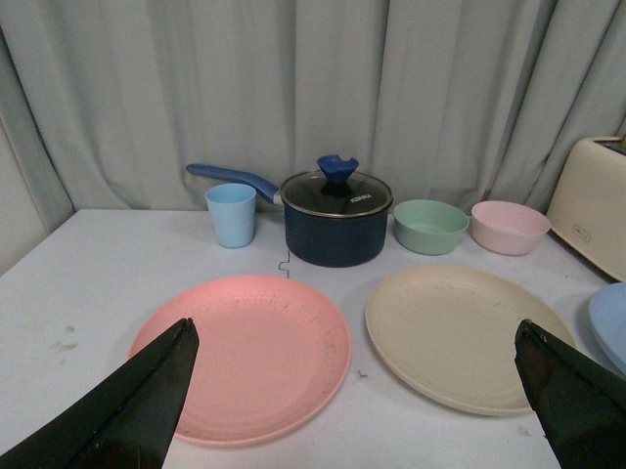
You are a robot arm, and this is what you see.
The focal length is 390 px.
**Question:** For the gripper to avoid the beige plate seen at x=442, y=321, is the correct image-space direction down or up?
**Answer:** up

**Question:** Is the pink plate seen at x=272, y=361 outside the sphere of radius 0.2 metres centered on the gripper fingertips? Return a boolean.
**Answer:** true

**Question:** Horizontally in the photo, is the path from the pink plate seen at x=272, y=361 to the beige plate seen at x=442, y=321 to the right or to the left?
**Answer:** right

